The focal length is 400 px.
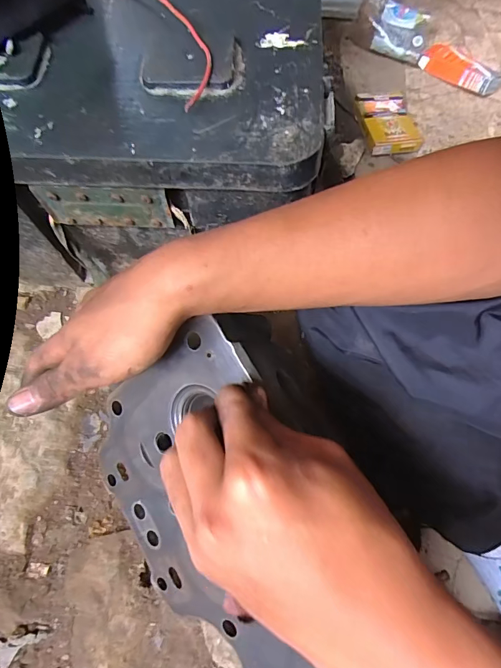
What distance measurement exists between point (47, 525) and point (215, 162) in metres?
0.38

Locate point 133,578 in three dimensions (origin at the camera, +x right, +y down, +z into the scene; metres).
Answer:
(-0.110, 0.229, 0.373)

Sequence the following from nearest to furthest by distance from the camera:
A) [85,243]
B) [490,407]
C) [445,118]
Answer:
[490,407], [85,243], [445,118]

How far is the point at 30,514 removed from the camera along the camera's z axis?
15.81 inches

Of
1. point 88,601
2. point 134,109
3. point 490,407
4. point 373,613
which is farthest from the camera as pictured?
point 88,601

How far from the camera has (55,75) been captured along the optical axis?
1.008 feet

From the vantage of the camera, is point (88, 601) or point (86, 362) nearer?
point (86, 362)

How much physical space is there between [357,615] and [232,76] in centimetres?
33.9

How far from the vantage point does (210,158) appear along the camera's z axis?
28.0 cm

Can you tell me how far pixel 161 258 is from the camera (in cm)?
22.2

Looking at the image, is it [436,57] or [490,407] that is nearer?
[490,407]

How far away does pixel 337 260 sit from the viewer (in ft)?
0.72

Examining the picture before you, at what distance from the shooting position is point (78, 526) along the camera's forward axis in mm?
402

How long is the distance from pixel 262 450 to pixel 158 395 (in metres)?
0.14

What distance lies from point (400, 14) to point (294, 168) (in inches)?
20.54

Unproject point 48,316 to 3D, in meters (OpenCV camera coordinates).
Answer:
(-0.246, -0.021, 0.486)

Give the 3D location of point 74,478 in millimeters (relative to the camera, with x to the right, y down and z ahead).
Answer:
(-185, 152, 418)

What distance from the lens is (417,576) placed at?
6.12 inches

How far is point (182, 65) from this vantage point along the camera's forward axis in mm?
303

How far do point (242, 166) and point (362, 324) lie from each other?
0.14 metres

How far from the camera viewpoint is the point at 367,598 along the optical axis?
0.15 m

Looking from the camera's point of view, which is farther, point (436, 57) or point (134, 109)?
point (436, 57)

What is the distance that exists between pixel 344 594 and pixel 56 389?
0.638ft
